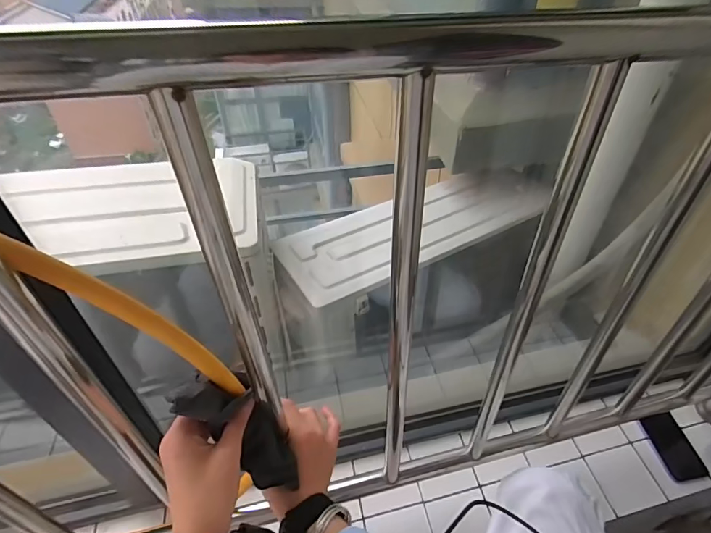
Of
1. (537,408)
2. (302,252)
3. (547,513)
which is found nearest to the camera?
(547,513)

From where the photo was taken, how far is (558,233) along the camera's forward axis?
34.2cm

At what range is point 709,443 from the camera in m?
0.769

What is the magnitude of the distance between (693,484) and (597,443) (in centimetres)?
16.8

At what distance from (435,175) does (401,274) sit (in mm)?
975

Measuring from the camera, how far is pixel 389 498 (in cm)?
71.7

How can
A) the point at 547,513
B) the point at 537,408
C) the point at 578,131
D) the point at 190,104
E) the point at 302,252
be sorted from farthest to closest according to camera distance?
the point at 302,252
the point at 537,408
the point at 547,513
the point at 578,131
the point at 190,104

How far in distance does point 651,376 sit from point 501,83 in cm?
84.4

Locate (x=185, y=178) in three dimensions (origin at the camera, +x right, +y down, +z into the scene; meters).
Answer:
(-0.094, -0.049, 0.248)

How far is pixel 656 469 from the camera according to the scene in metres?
0.735

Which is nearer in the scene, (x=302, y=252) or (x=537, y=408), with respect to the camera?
(x=537, y=408)

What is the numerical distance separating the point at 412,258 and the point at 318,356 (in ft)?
2.480

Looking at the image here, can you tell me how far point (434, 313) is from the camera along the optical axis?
772mm

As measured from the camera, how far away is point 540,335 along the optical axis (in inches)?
53.34

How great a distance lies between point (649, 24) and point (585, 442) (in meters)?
0.832

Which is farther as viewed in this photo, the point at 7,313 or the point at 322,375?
the point at 322,375

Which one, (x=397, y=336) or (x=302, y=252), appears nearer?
(x=397, y=336)

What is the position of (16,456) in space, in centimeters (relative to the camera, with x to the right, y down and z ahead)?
(-63.4, 35.9, 86.0)

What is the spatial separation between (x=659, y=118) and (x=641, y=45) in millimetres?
830

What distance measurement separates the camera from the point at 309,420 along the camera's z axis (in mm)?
504

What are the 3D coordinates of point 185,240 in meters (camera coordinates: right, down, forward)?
(-0.306, -0.048, 0.806)

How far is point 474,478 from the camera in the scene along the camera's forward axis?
0.729m

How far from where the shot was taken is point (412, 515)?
70.0 centimetres
